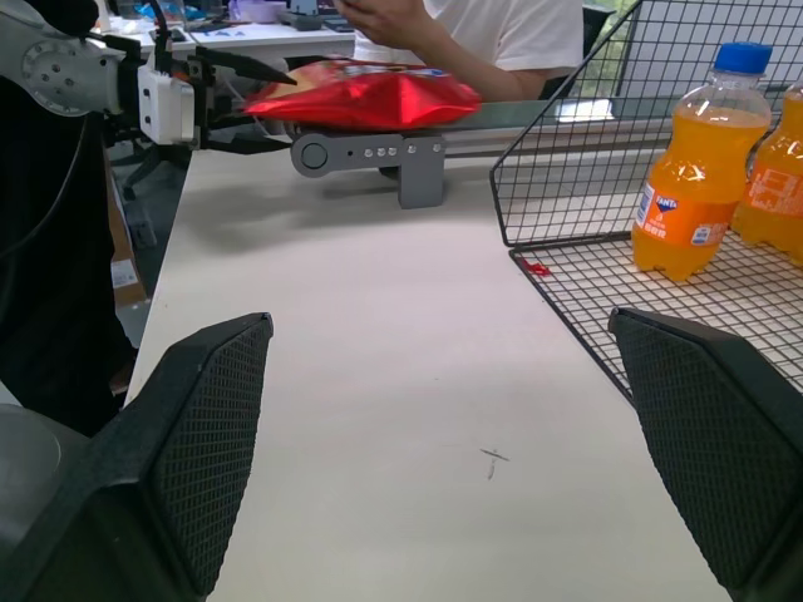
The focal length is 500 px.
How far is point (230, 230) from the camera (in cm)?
46.4
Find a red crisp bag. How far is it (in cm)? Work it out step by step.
Position in the image: (341, 94)
Edges: (267, 87), (477, 108)
Span in pixels = √((477 − 267)² + (108 − 87)²) = 211 px
True span ≈ 19.4 cm
Depth = focal length × true span ÷ span in pixels = 500 × 19.4 ÷ 211 = 46.0 cm
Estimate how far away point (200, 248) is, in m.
0.433
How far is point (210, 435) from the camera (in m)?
0.070
